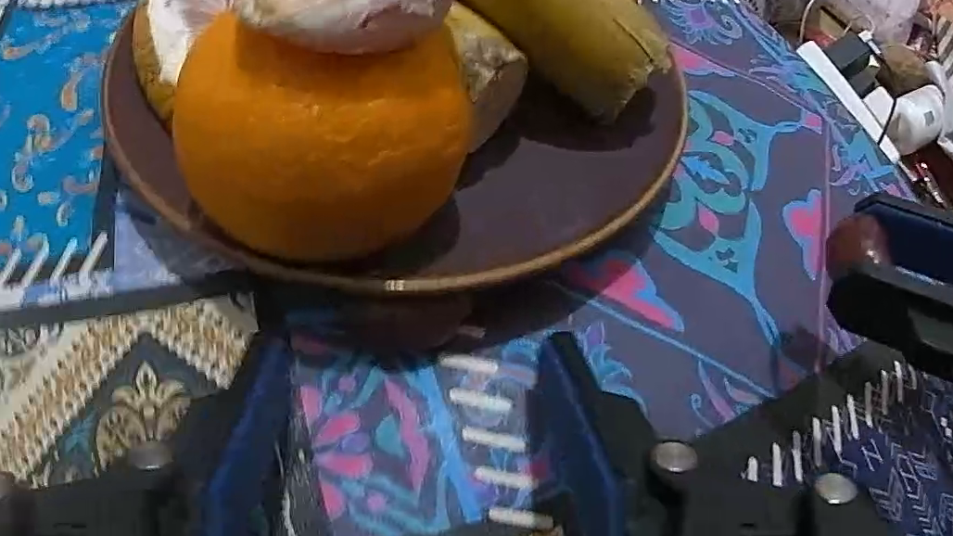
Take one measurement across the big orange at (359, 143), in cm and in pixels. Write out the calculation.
True size ≈ 6.1 cm
Edge pixels: (173, 130), (465, 151)
Apparent size = √((465 - 173)² + (151 - 130)²) = 293 px
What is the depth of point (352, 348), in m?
0.14
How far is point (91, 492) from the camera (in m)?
0.07
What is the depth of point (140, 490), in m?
0.07
